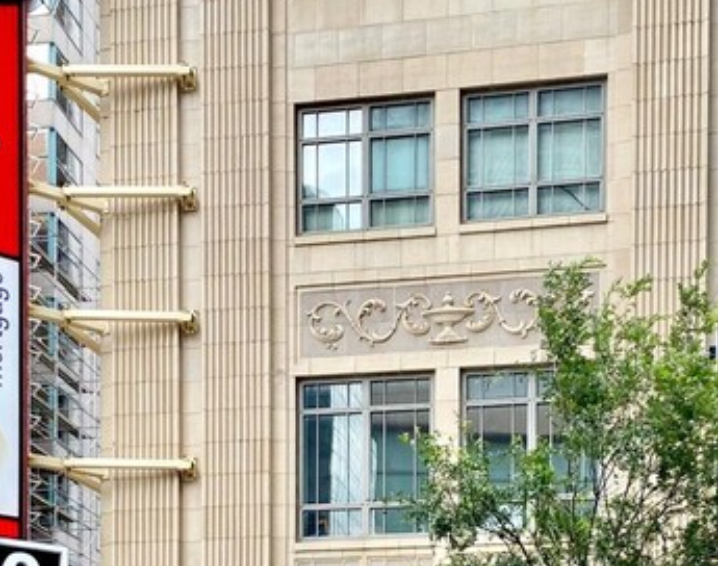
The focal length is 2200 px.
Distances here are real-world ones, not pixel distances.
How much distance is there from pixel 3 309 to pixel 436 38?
8.26 m

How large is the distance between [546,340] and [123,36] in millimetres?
11603

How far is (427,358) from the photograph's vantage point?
32565 mm

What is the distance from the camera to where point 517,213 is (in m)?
32.8

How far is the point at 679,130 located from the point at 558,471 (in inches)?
205

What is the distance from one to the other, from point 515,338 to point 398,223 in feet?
8.86

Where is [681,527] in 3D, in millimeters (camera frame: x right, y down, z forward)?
(3744, 2838, 25298)

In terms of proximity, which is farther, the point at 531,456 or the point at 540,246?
the point at 540,246

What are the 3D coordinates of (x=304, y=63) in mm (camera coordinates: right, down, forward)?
(-823, -3359, 33898)

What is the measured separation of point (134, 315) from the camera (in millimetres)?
33285

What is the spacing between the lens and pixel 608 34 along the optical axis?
106ft

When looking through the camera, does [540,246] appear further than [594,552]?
Yes

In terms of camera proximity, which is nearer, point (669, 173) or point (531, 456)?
point (531, 456)

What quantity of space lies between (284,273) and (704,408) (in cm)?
1070

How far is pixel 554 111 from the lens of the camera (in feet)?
108

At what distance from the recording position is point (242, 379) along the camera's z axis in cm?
3326

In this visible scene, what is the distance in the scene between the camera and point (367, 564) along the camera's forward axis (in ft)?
107

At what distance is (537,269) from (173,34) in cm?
693

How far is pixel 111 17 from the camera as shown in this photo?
34.7m

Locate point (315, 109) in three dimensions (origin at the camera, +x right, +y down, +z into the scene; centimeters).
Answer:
(-67, -267, 3402)

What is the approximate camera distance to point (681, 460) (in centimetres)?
2431
